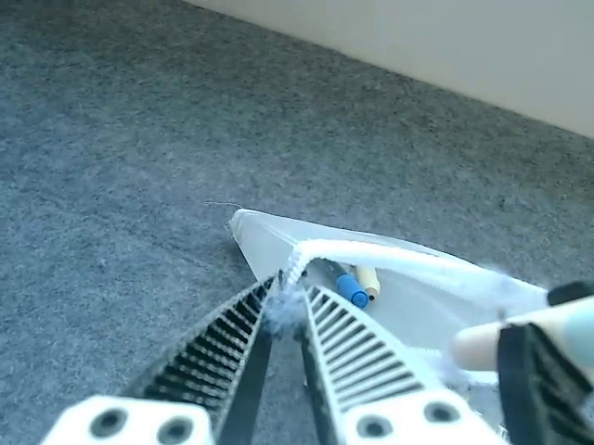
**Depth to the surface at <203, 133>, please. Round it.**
roughly 15 in

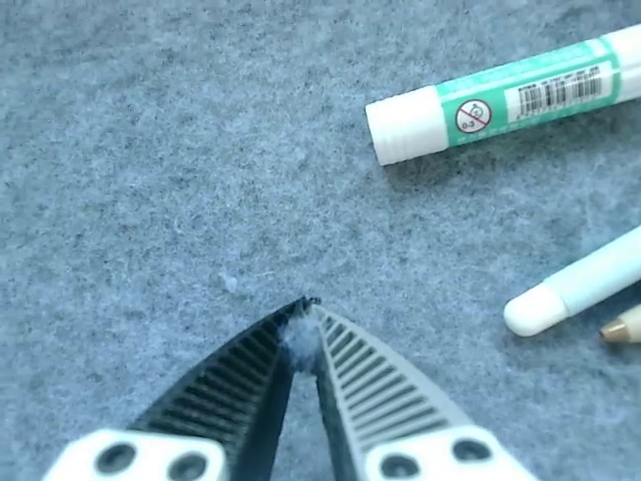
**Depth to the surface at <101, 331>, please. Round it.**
roughly 7 in

